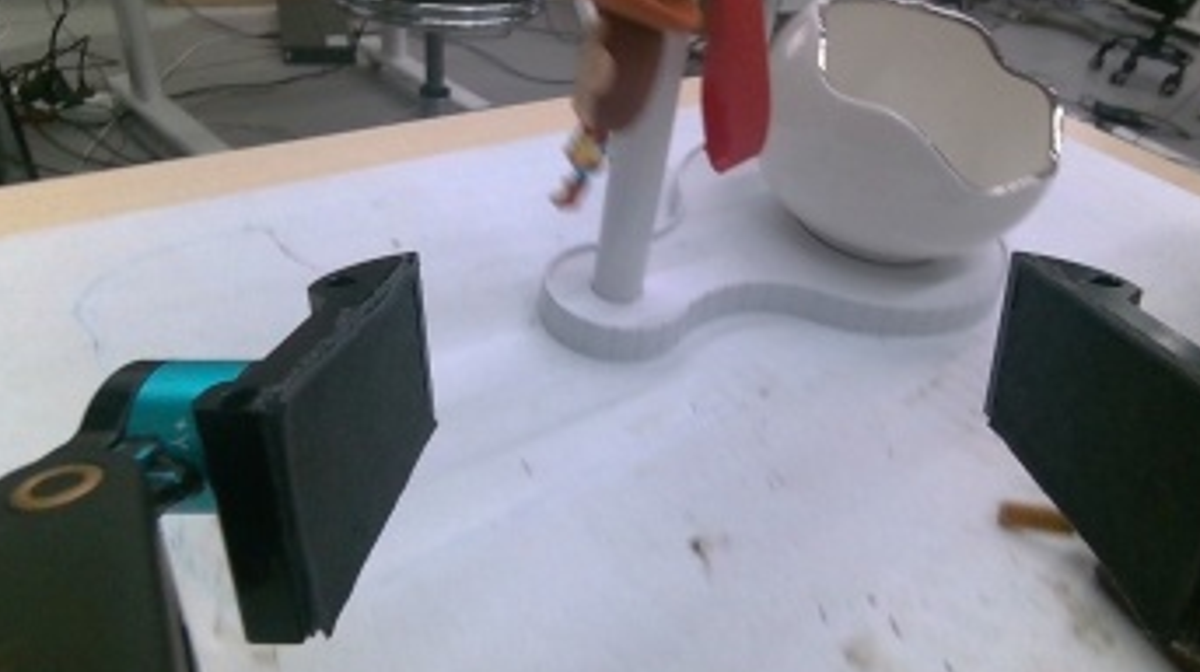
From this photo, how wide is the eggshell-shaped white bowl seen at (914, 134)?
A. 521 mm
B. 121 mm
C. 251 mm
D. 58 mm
B
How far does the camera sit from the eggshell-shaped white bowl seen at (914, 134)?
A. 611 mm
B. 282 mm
B
